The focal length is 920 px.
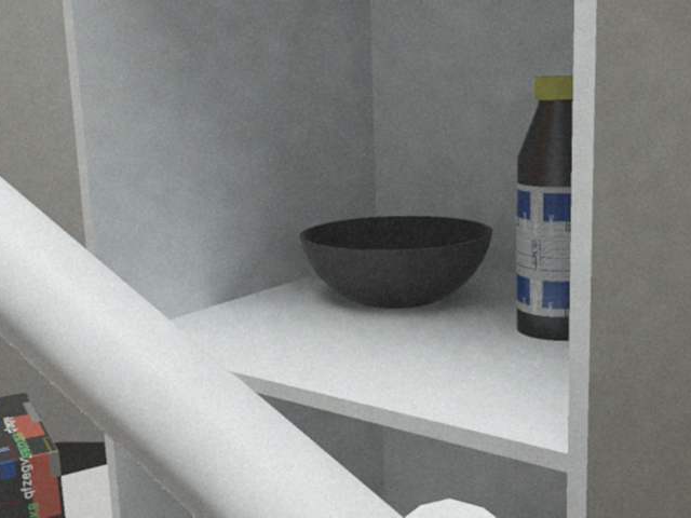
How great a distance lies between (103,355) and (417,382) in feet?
0.770

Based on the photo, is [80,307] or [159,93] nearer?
[80,307]

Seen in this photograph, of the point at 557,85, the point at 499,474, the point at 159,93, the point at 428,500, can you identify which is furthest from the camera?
the point at 428,500

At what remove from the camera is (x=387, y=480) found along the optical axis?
2.819 ft

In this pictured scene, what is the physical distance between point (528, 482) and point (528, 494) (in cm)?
1.1

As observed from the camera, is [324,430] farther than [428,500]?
No

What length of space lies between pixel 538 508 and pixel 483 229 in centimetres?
25.5

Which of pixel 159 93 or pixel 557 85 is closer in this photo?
pixel 557 85

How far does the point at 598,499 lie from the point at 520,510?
1.263 feet

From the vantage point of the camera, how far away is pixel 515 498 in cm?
77.4

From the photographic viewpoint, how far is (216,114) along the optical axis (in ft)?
2.117

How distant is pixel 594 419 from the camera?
1.284 ft

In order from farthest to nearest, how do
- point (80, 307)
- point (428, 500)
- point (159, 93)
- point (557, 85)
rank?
point (428, 500)
point (159, 93)
point (557, 85)
point (80, 307)

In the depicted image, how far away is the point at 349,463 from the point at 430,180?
26.0cm

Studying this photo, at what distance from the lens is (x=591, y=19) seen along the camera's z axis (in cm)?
35.3

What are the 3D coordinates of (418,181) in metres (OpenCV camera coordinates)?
(0.062, -0.065, 0.775)

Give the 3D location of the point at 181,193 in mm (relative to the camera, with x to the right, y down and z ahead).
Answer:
(-112, -45, 627)

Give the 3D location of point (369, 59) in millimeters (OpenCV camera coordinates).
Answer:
(21, -169, 779)

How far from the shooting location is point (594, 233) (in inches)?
14.62

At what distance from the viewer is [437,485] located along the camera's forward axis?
82.3cm

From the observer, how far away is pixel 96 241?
575 mm

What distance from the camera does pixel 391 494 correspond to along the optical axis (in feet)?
2.819

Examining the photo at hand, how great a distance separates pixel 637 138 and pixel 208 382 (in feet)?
0.731
